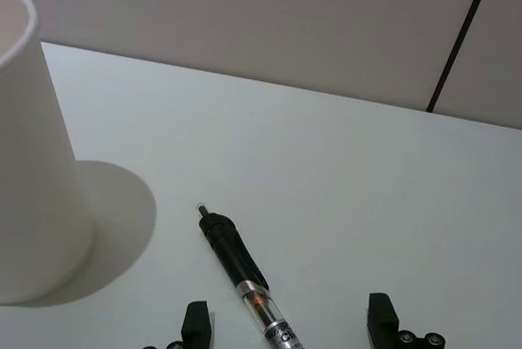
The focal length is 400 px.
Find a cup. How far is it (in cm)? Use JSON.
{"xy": [26, 220], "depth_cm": 14.8}
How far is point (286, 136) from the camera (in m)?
0.266
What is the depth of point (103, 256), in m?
0.206
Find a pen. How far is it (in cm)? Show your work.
Pixel: (220, 232)
Endpoints: (247, 307), (269, 294)
Size in the image = sqrt((269 - 247)^2 + (307 - 294)^2) = 26 px
Actual size ≈ 1.2 cm
Distance = focal length * actual size / size in the image = 400 * 1.2 / 26 = 18.5 cm
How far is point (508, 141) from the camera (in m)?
0.276
